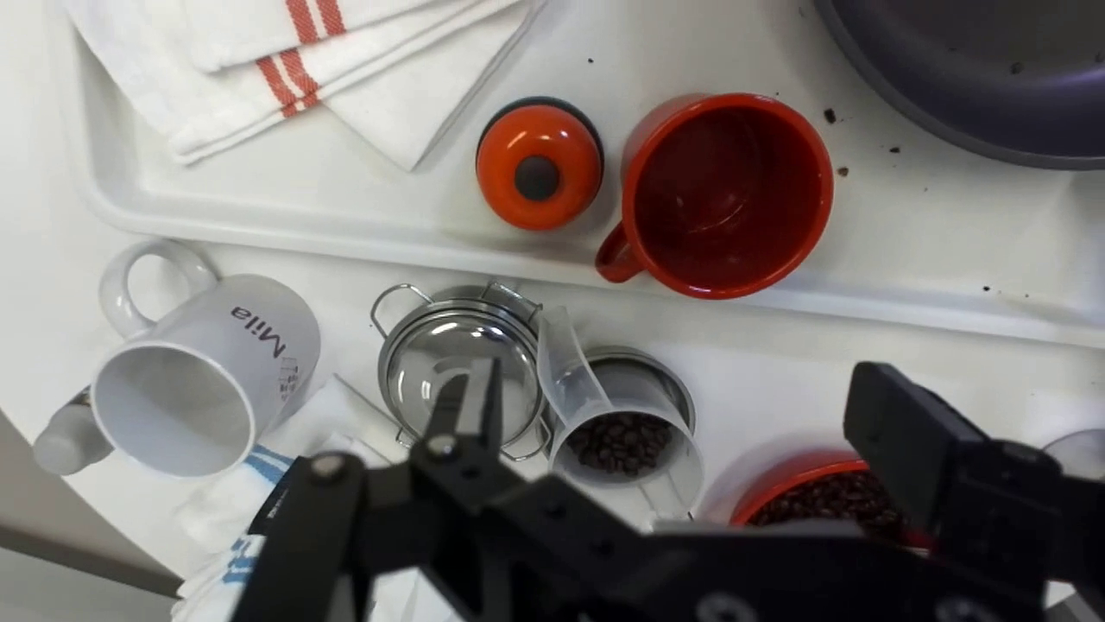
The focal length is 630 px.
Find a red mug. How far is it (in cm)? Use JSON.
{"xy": [729, 197], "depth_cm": 35.8}
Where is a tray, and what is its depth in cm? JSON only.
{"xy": [344, 238], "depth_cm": 35.7}
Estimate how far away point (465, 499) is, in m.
0.101
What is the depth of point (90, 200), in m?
0.349
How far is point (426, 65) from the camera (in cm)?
32.8
